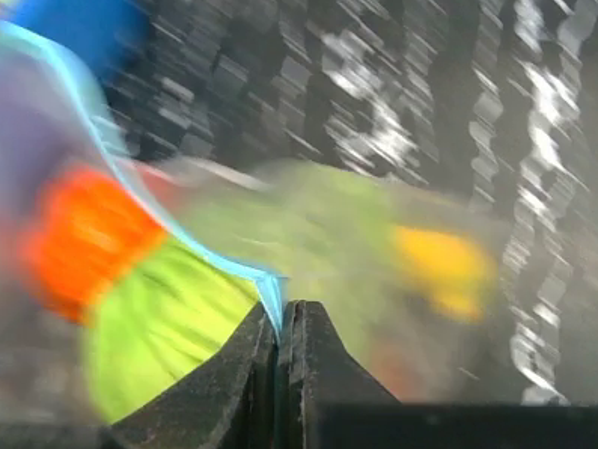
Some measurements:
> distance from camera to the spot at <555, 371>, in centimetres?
37.2 centimetres
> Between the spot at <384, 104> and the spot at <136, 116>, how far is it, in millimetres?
193 millimetres
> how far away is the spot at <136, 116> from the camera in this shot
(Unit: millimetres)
506 millimetres
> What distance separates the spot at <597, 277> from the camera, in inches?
14.7 inches
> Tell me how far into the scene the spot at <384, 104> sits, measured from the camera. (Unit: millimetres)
441 millimetres
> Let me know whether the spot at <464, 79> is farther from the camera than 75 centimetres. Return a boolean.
false
